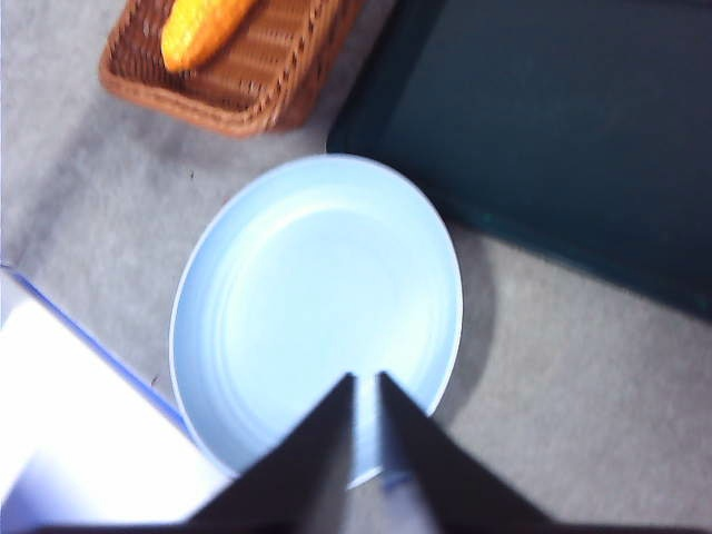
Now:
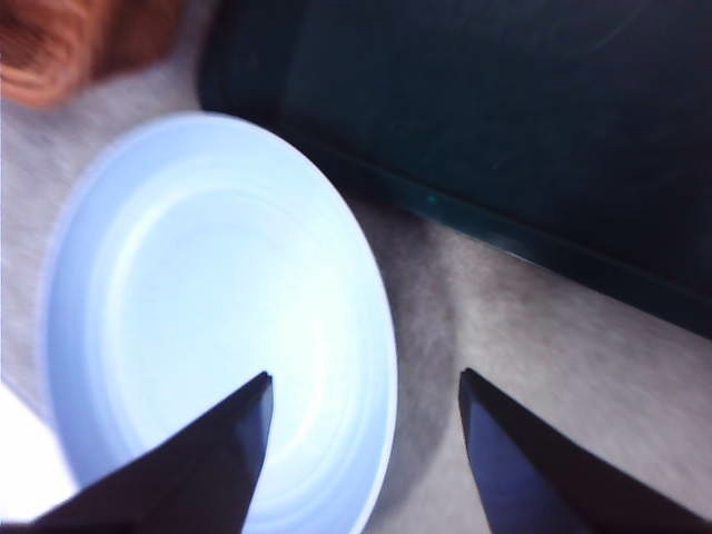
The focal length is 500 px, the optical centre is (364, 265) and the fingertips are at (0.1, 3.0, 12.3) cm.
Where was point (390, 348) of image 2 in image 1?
[457, 317]
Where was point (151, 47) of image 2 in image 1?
[299, 116]
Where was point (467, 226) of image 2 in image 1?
[510, 235]
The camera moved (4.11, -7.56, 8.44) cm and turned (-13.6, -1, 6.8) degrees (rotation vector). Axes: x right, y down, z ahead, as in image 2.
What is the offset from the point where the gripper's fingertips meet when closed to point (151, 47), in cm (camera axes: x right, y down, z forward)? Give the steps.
Match in image 1: (299, 116)
Lens distortion: small
With the camera's turn undone = (299, 116) rotated by (13.6, 1, -6.8) degrees = (275, -15)
Disparity in x = 275 - 151 = 124 px
Pixels from centre = 275 - 364 = -89 px
Depth = (focal length × move right - pixels from centre × move ahead) / disparity = (500 × 4.11 - (-89) × 8.44) / 124 = (2055 - (-751.16)) / 124 = 2806.16 / 124 = 22.6 cm
Right of the camera = (x - centre x) × depth / focal length = (151 - 364) × 22.6 / 500 = -9.6 cm
Down from the camera = (y - centre y) × depth / focal length = (47 - 265) × 22.6 / 500 = -9.9 cm
From the fingertips = (right, down, depth) - fingertips = (-9.6, -9.9, 22.6) - (0.1, 3.0, 12.3) = (-9.7, -12.9, 10.3) cm
Is that point where the fingertips would close? no
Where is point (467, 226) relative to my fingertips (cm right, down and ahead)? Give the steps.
Match in image 1: (510, 235)
Lens distortion: small
With the camera's turn undone = (510, 235) rotated by (13.6, 1, -6.8) degrees = (515, 93)
Disparity in y = 93 - 226 = -133 px
Pixels from centre = 93 - 265 = -172 px
Depth = (focal length × move down - pixels from centre × move ahead) / disparity = (500 × (-7.56) - (-172) × 8.44) / (-133) = (-3780 - (-1451.68)) / (-133) = -2328.32 / (-133) = 17.5 cm
Right of the camera = (x - centre x) × depth / focal length = (467 - 364) × 17.5 / 500 = 3.6 cm
Down from the camera = (y - centre y) × depth / focal length = (226 - 265) × 17.5 / 500 = -1.4 cm
From the fingertips = (right, down, depth) - fingertips = (3.6, -1.4, 17.5) - (0.1, 3.0, 12.3) = (3.5, -4.4, 5.2) cm
Is that point where the fingertips would close? no
